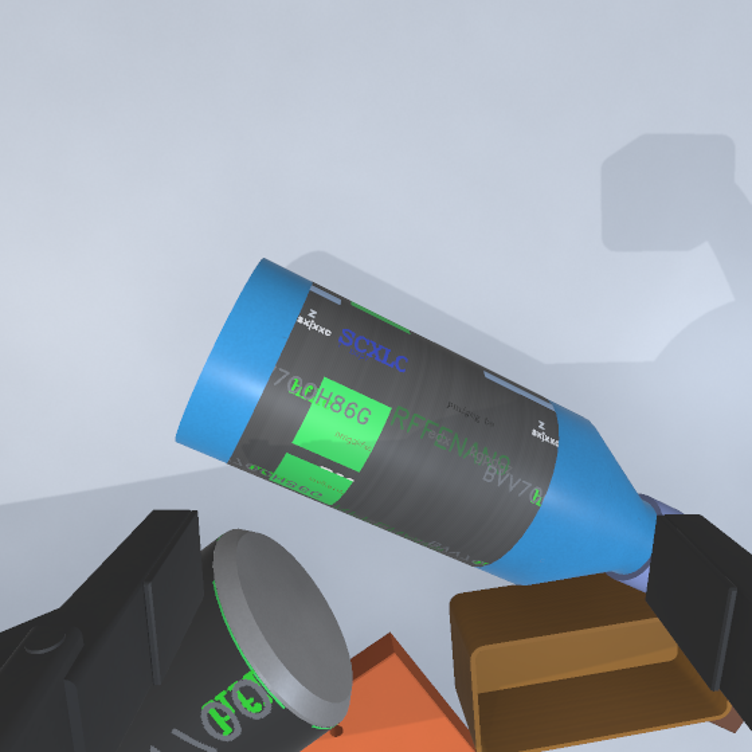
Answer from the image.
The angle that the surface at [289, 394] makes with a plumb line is 84 degrees.
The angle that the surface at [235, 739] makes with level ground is 3 degrees.
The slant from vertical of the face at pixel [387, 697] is 90 degrees.
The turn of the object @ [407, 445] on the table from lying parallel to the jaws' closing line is 26 degrees.
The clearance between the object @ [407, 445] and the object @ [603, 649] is 0.012 metres.
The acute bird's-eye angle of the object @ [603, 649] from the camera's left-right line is 6 degrees.
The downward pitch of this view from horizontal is 77 degrees.
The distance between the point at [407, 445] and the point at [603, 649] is 0.153 metres.
